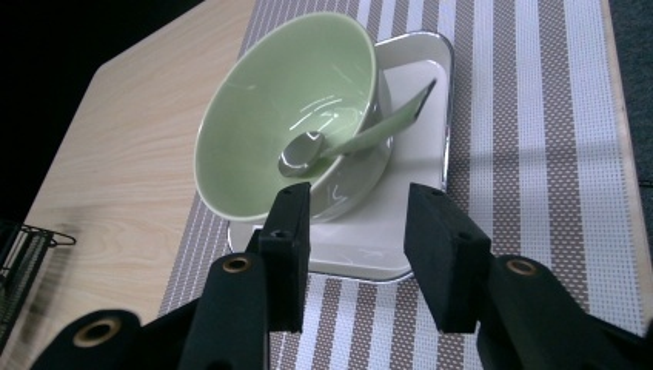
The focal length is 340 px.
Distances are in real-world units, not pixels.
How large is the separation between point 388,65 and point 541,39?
0.088 meters

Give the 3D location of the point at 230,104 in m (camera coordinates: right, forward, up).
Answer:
(-0.062, 0.216, 0.052)

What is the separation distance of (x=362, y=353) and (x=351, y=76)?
0.152 metres

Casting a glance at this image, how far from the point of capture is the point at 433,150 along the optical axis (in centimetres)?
18.8

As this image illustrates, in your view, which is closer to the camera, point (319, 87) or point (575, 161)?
point (575, 161)

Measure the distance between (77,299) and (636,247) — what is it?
1.562 ft

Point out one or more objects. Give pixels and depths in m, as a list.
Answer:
- small white tray (416, 153): 0.193 m
- striped placemat (532, 154): 0.160 m
- spoon (371, 134): 0.139 m
- green bowl (285, 99): 0.224 m

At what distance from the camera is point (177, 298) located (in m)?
0.273

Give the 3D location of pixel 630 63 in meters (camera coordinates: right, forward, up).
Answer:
(0.646, 0.706, 0.256)

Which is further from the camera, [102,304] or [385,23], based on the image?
[102,304]

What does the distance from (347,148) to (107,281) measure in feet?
1.116

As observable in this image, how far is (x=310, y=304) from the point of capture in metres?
0.199

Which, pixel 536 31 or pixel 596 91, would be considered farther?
pixel 536 31

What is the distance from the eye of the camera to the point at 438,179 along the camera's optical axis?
180mm

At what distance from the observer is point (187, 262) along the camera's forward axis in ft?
0.926

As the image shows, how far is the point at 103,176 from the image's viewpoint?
461 mm

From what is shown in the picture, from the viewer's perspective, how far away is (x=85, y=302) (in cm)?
35.9

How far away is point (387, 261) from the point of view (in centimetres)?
17.9
